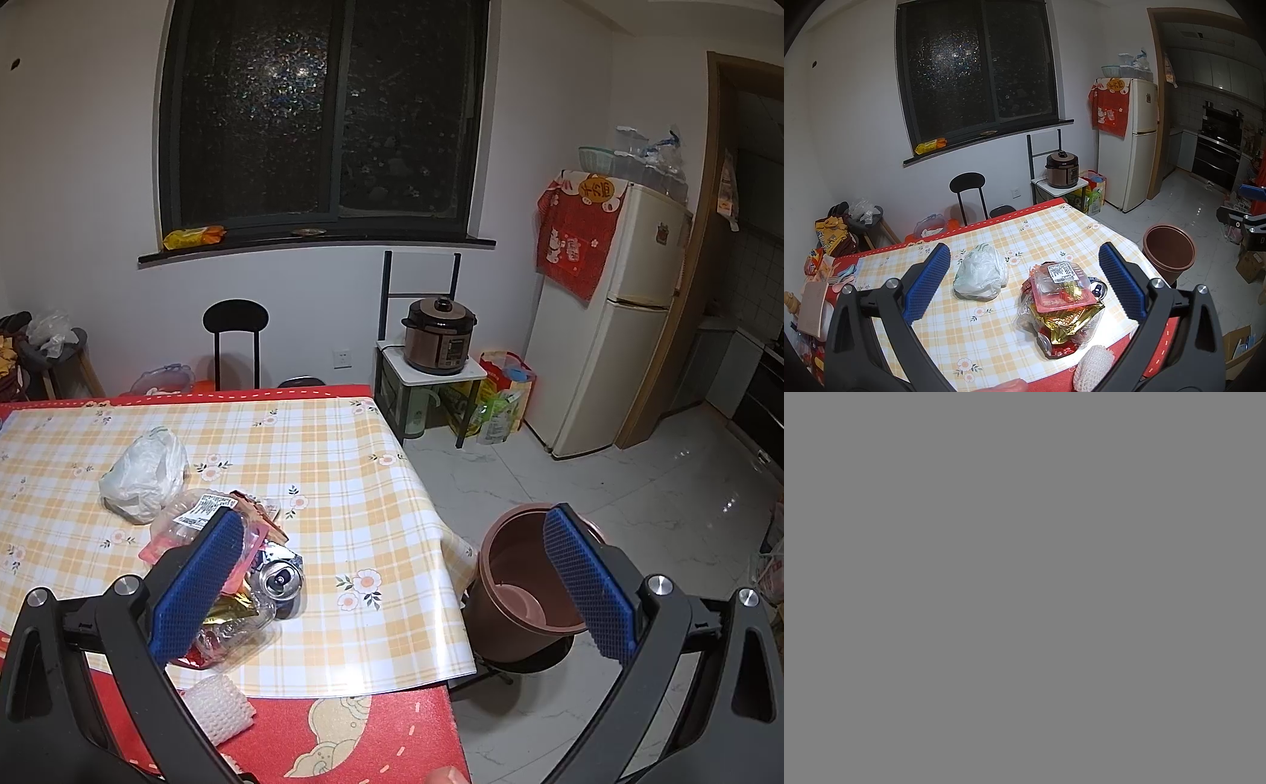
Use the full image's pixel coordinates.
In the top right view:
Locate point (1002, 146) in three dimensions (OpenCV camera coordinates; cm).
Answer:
(-18.8, -39.6, 153.6)

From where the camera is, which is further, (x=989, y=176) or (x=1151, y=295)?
(x=989, y=176)

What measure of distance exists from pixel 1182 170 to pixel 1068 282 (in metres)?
3.528

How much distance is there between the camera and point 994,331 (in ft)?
1.231

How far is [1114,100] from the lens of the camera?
1.444 meters

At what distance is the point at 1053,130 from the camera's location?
67.19 inches

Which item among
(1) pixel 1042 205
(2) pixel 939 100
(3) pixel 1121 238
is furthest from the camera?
(2) pixel 939 100

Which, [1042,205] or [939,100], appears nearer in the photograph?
[1042,205]

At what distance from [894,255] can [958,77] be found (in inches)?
52.91

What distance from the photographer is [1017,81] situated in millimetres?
1494

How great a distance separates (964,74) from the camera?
122.9 cm

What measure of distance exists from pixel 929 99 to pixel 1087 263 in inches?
58.70

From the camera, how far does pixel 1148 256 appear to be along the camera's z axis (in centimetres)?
53.6

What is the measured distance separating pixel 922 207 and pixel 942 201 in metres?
0.182

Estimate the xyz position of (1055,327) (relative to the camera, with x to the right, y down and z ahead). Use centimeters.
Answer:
(6.2, 27.2, 30.3)

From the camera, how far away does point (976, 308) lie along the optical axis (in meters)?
0.437

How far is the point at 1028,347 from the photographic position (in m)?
0.329

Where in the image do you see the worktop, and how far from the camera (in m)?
(995, 338), 0.356 m
